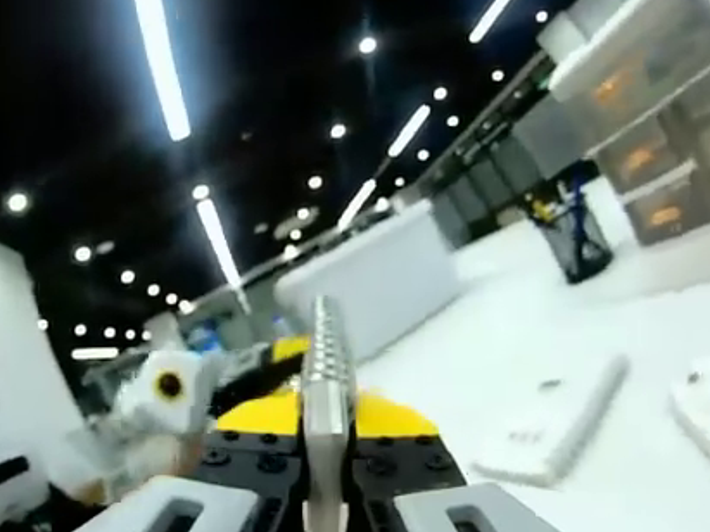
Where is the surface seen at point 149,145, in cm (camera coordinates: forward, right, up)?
(267.4, -176.9, 100.1)

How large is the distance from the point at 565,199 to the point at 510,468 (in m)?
0.357

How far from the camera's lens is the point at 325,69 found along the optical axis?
3114 mm

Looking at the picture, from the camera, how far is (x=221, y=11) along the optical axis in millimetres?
1906

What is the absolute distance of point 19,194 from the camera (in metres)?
2.077

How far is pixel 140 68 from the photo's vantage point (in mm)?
1911

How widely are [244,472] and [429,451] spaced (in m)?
0.041

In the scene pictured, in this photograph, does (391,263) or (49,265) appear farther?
(49,265)

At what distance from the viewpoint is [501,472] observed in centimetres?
19.4

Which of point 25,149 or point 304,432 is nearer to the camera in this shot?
point 304,432

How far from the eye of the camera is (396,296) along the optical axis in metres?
0.807

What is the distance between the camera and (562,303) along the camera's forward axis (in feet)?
1.327

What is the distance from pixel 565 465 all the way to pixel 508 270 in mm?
647

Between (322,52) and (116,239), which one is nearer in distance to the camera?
(322,52)

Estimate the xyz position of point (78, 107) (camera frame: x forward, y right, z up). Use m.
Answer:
(1.848, -1.936, 1.058)

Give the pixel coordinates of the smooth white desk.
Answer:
(688, 316)

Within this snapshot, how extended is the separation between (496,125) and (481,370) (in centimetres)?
566.4

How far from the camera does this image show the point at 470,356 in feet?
1.482

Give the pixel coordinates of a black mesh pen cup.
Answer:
[581, 244]
